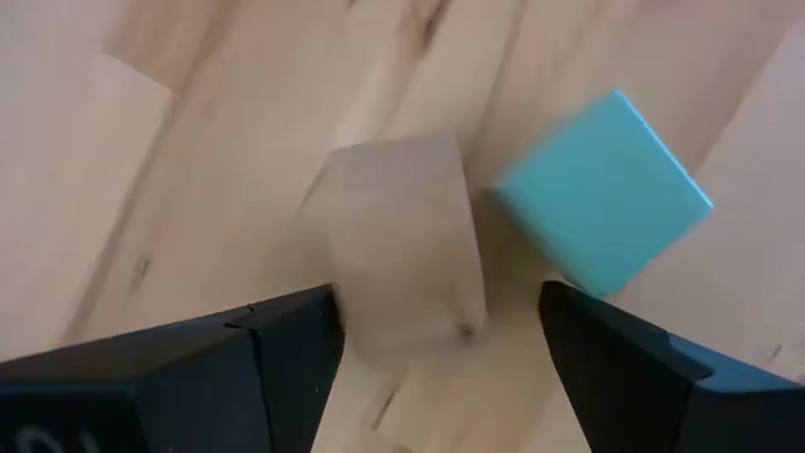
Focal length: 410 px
- viewer distance to the teal cube (cm): 7.7
- the teal cube_width (cm): 2.9
